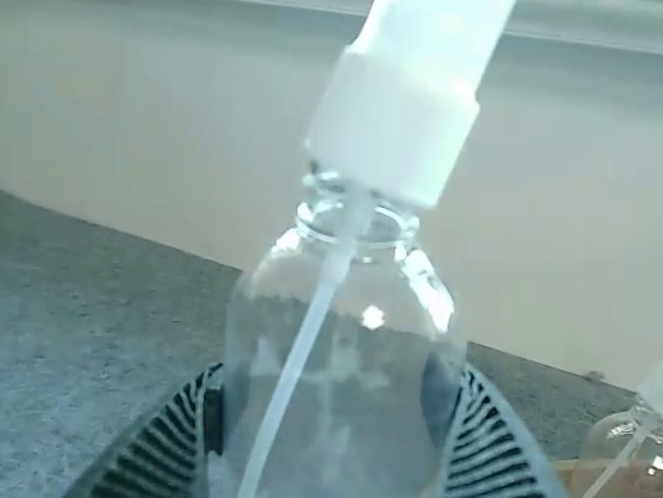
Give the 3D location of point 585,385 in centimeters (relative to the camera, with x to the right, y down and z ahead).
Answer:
(19.2, 10.3, 43.7)

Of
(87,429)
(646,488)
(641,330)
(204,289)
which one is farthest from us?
(204,289)

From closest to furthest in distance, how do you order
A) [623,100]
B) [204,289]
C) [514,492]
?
[514,492]
[623,100]
[204,289]

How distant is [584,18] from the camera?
14.53 inches

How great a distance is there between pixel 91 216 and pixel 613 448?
0.567 meters

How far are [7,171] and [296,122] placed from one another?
38.9cm

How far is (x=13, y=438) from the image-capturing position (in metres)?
0.314

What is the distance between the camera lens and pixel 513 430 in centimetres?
9.7

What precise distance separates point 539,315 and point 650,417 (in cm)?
24.3

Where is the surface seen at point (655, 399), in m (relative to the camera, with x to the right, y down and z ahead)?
(0.121, 0.056, 0.215)

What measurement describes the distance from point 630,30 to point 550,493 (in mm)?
359

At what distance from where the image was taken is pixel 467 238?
467 mm

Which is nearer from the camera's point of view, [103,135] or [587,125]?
[587,125]

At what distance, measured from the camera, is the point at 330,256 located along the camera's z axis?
98mm

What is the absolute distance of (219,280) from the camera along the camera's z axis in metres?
0.536

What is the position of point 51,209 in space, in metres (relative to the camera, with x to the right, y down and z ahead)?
(-0.318, -0.044, 0.661)

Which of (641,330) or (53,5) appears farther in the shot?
(53,5)

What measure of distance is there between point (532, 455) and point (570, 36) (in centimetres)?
35.7

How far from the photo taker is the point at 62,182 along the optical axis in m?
0.645

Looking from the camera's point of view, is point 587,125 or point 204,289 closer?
point 587,125

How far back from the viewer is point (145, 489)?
3.31 inches

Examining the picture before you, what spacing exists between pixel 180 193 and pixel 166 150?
43 millimetres

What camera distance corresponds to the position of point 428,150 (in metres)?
0.092
